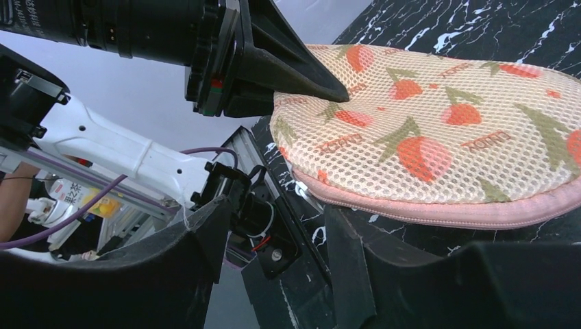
Taken left-right from the claw, the tulip-print pouch at (x=447, y=150) is located 75 mm to the right.
